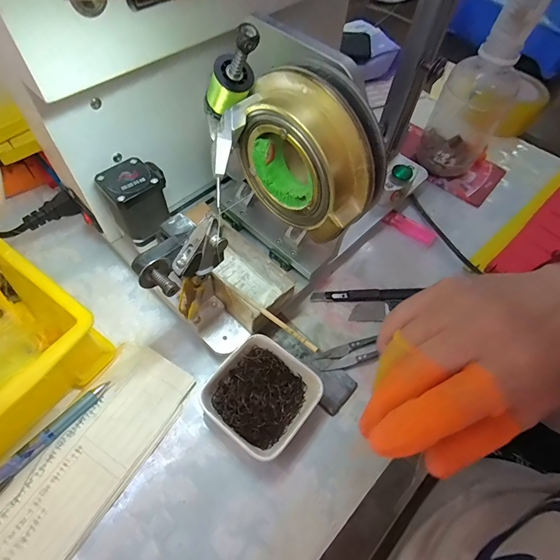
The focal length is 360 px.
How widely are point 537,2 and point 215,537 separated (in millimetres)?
519

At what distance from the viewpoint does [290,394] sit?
304mm

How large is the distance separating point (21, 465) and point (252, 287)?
0.226m

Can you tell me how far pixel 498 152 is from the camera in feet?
1.647

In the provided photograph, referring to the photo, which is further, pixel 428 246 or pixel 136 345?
pixel 428 246

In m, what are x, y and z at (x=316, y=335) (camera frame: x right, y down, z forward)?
(0.036, 0.055, 0.353)

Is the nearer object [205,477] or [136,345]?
[205,477]

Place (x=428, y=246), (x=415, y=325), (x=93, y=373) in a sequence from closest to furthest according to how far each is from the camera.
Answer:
(x=415, y=325) → (x=93, y=373) → (x=428, y=246)

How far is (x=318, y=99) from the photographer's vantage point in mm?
222

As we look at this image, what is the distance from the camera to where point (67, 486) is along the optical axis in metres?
0.269

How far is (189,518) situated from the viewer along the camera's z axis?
0.264 meters

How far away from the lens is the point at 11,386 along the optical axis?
9.54 inches

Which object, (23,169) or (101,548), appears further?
(23,169)

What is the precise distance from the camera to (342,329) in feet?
1.178

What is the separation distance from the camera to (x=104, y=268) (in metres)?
0.376

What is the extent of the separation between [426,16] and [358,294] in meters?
0.260

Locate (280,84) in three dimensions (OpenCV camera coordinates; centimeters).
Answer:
(0.1, -12.8, 23.5)

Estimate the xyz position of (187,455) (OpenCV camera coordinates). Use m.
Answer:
(-0.073, 0.140, 0.286)

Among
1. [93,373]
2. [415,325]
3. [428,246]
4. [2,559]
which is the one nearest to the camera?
[415,325]

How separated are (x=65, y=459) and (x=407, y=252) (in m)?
0.381

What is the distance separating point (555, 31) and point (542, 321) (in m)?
0.632

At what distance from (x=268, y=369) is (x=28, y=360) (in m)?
0.208

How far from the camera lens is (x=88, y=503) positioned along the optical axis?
26.3 centimetres
